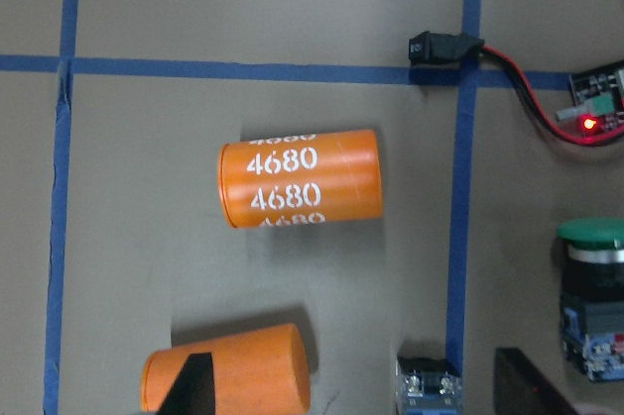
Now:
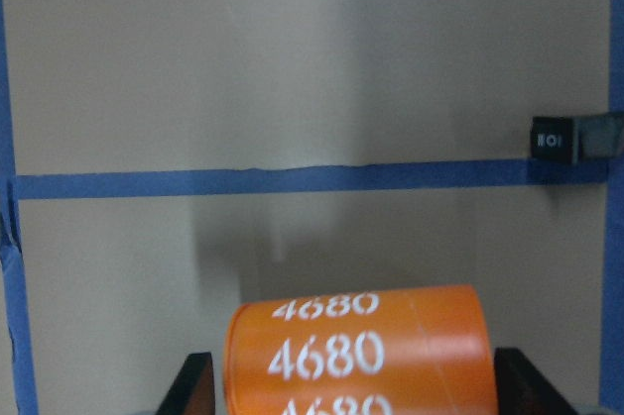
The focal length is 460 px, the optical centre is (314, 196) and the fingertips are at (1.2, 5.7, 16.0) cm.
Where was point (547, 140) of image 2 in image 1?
[415, 47]
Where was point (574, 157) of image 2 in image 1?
[426, 55]
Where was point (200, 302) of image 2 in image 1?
[198, 148]
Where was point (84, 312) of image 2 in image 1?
[110, 152]
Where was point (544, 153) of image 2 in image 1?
[413, 57]
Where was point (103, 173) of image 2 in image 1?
[134, 59]
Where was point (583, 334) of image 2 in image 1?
[441, 184]
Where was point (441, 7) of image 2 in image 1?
out of view
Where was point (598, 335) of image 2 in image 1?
[451, 186]
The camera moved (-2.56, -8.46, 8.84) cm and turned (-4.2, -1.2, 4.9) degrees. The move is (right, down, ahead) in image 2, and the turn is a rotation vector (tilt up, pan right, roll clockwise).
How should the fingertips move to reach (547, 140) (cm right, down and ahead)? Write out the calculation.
Match in image 1: (415, 47)
Lens distortion: small
With the camera's turn undone = (415, 47) rotated by (4.2, 1.2, -4.9) degrees = (413, -1)
Shift in y = -1 - 140 = -141 px
Pixels from centre = -1 - 196 = -197 px
Depth = (focal length * move down - pixels from centre * move ahead) / shift = (460 * (-8.46) - (-197) * 8.84) / (-141) = (-3891.6 - (-1741.48)) / (-141) = -2150.12 / (-141) = 15.2 cm
Right of the camera = (x - centre x) * depth / focal length = (547 - 314) * 15.2 / 460 = 7.7 cm
Down from the camera = (y - centre y) * depth / focal length = (140 - 196) * 15.2 / 460 = -1.9 cm
From the fingertips = (right, down, depth) - fingertips = (7.7, -1.9, 15.2) - (1.2, 5.7, 16.0) = (6.5, -7.6, -0.8) cm
Between the fingers? no
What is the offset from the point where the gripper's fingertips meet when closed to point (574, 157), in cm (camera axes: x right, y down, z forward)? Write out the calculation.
Match in image 1: (426, 55)
Lens distortion: small
With the camera's turn undone = (426, 55) rotated by (4.2, 1.2, -4.9) degrees = (425, 7)
Shift in y = 7 - 157 = -150 px
Pixels from centre = 7 - 196 = -189 px
Depth = (focal length * move down - pixels from centre * move ahead) / shift = (460 * (-8.46) - (-189) * 8.84) / (-150) = (-3891.6 - (-1670.76)) / (-150) = -2220.84 / (-150) = 14.8 cm
Right of the camera = (x - centre x) * depth / focal length = (574 - 314) * 14.8 / 460 = 8.4 cm
Down from the camera = (y - centre y) * depth / focal length = (157 - 196) * 14.8 / 460 = -1.3 cm
From the fingertips = (right, down, depth) - fingertips = (8.4, -1.3, 14.8) - (1.2, 5.7, 16.0) = (7.2, -7.0, -1.2) cm
Between the fingers? no
